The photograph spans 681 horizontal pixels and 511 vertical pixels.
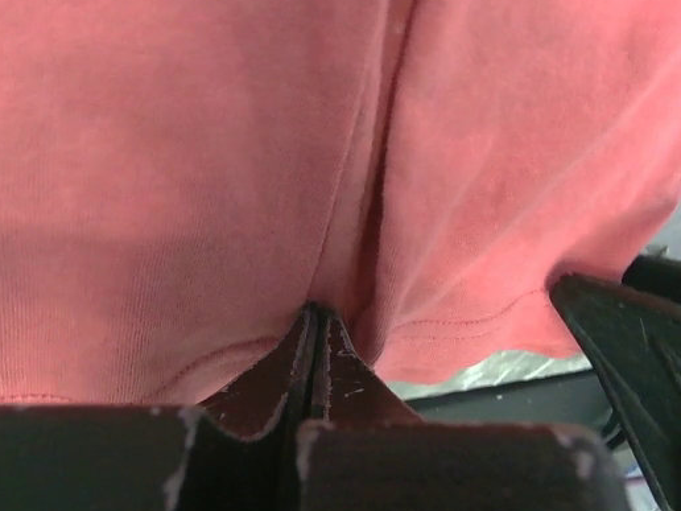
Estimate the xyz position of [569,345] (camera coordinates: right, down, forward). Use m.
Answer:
(0.092, 0.036, 0.205)

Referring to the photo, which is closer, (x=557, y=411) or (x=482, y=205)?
(x=482, y=205)

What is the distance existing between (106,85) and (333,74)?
0.041 metres

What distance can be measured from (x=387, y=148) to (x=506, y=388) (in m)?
0.165

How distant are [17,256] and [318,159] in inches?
2.42

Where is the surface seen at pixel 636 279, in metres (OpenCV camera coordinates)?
(0.105, 0.008, 0.182)

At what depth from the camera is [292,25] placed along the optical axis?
9.4 cm

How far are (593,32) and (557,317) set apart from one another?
0.350ft

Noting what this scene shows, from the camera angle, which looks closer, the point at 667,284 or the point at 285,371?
the point at 285,371

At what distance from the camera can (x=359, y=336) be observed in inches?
5.78

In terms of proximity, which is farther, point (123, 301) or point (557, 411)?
point (557, 411)

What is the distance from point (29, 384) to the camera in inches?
4.42

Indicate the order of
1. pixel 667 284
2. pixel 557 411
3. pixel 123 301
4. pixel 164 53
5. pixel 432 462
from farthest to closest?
pixel 557 411
pixel 667 284
pixel 123 301
pixel 164 53
pixel 432 462

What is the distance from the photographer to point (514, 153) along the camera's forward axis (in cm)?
13.4

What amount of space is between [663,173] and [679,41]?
0.158 feet

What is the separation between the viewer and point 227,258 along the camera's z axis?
11.7cm

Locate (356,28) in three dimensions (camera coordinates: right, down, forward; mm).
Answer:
(3, -43, 97)

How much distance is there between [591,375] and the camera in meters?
0.272

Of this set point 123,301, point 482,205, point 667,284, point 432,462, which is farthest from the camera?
point 667,284

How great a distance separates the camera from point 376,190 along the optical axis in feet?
0.408

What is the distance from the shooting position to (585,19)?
0.120 metres

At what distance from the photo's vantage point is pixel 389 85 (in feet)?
0.359

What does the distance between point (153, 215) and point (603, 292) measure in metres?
0.137
